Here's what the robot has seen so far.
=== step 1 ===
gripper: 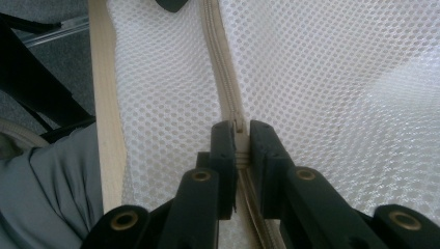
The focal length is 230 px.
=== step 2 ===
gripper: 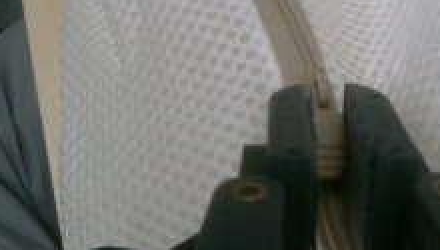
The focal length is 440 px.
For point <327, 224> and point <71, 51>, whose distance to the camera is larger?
point <71, 51>
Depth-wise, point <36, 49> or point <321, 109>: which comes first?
point <321, 109>
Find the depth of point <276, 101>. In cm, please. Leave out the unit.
9.1
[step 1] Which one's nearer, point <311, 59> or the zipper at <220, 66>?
zipper at <220, 66>
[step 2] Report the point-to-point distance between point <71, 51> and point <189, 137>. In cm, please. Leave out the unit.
6.6
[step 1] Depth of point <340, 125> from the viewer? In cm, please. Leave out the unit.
11.6
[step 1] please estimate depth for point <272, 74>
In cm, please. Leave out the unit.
12.7
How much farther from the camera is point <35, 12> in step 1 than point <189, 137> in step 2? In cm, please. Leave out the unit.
100.9
